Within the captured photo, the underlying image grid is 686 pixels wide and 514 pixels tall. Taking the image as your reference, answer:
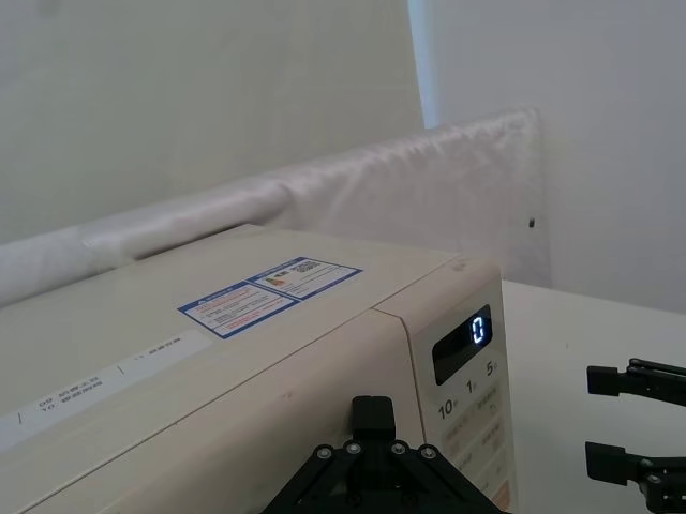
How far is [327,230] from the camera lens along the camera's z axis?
51.5 centimetres

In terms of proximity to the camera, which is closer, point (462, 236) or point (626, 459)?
point (626, 459)

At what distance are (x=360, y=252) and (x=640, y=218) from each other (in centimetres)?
64.5

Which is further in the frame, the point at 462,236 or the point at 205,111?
the point at 462,236

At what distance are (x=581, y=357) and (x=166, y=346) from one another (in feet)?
1.664

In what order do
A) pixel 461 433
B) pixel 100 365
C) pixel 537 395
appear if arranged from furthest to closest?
pixel 537 395
pixel 461 433
pixel 100 365

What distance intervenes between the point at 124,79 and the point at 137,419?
1.423 ft

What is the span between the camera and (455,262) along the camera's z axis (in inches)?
9.38

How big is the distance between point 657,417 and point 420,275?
36.0 cm

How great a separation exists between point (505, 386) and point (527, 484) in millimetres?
187

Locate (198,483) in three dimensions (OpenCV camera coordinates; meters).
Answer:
(-0.045, 0.069, 0.128)

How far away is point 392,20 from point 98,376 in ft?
2.462

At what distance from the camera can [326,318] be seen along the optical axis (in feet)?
0.656

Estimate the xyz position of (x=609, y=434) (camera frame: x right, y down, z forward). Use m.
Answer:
(0.256, 0.173, 0.410)

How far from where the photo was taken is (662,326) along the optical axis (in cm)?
55.7

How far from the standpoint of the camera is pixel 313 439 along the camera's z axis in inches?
6.48

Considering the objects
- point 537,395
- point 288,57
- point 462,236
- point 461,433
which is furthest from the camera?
point 462,236

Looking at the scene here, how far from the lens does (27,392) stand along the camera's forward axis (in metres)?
0.184

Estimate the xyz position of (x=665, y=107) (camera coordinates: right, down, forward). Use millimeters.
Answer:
(479, -226, 633)

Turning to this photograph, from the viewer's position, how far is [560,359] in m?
0.532

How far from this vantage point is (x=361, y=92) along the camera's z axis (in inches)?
28.11

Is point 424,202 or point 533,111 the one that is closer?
point 424,202

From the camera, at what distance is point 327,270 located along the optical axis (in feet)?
0.862
